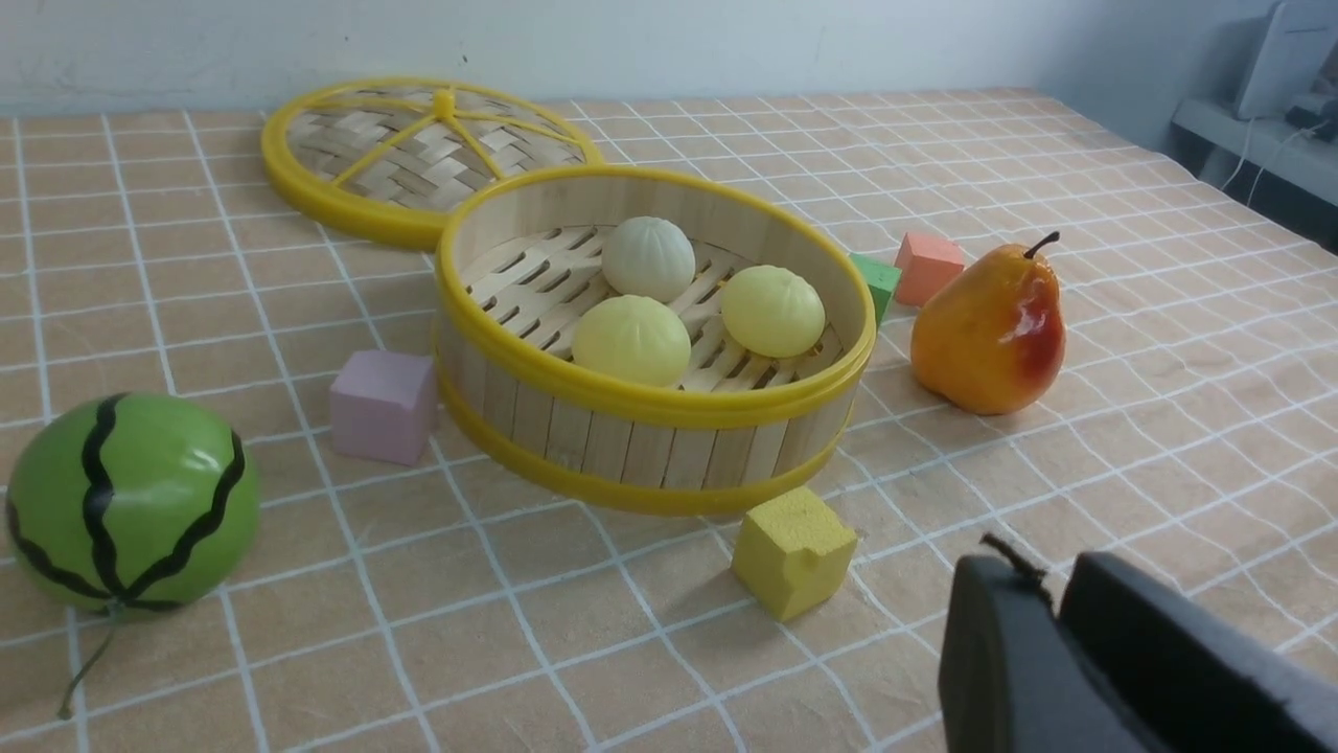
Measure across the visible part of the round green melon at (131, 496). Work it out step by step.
Actual size: about 7.1 cm
Edge pixels: (121, 394), (143, 613)
Apparent size = sqrt((143 - 121)^2 + (613 - 394)^2) = 220 px
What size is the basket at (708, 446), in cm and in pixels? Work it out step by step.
Actual size: about 19.5 cm
Edge pixels: (440, 287), (854, 396)
Apparent size = sqrt((854 - 440)^2 + (396 - 287)^2) = 428 px
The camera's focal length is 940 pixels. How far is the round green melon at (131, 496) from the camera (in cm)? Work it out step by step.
Distance from the camera = focal length * actual size / apparent size = 940 * 7.1 / 220 = 30.3 cm
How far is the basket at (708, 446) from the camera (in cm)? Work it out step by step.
Distance from the camera = focal length * actual size / apparent size = 940 * 19.5 / 428 = 42.8 cm
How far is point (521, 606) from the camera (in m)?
0.368
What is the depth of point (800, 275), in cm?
53.5
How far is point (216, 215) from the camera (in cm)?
54.5
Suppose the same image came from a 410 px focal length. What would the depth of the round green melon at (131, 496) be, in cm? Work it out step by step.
Distance from the camera = focal length * actual size / apparent size = 410 * 7.1 / 220 = 13.2 cm
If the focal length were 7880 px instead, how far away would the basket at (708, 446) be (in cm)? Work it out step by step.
Distance from the camera = focal length * actual size / apparent size = 7880 * 19.5 / 428 = 359.0 cm
